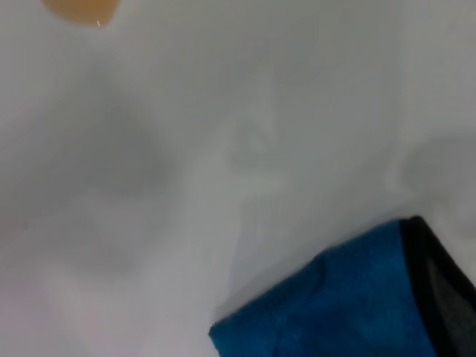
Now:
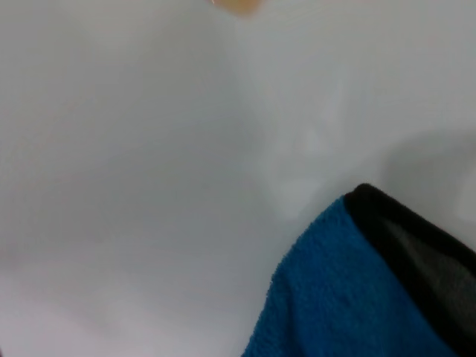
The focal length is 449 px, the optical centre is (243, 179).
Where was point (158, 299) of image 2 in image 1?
[80, 262]
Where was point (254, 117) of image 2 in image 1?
[118, 86]
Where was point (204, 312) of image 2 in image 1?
[122, 262]
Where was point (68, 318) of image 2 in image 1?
[9, 300]
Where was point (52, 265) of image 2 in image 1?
out of view
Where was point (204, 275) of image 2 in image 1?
[113, 231]
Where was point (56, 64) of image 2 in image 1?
out of view
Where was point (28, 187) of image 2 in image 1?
out of view
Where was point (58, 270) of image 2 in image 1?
out of view
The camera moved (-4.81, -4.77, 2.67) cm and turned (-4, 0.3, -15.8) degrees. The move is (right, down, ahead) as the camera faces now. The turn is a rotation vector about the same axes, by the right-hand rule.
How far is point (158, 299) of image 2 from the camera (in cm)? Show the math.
In image 1: (80, 262)
Lens distortion: small
Without the rotation = (80, 262) rotated by (4, -0.3, 15.8) degrees = (66, 183)
Parallax in y = 183 - 299 = -116 px
Pixels from centre = 183 - 179 = 4 px
Depth = (focal length * move down - pixels from centre * move ahead) / parallax = (449 * (-4.77) - 4 * 2.67) / (-116) = (-2141.73 - 10.68) / (-116) = -2152.41 / (-116) = 18.6 cm
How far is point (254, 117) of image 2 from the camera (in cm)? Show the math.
In image 1: (118, 86)
Lens distortion: small
Without the rotation = (118, 86) rotated by (4, -0.3, 15.8) degrees = (148, 21)
Parallax in x = 148 - 254 = -106 px
Pixels from centre = 148 - 243 = -95 px
Depth = (focal length * move right - pixels from centre * move ahead) / parallax = (449 * (-4.81) - (-95) * 2.67) / (-106) = (-2159.69 - (-253.65)) / (-106) = -1906.04 / (-106) = 18.0 cm
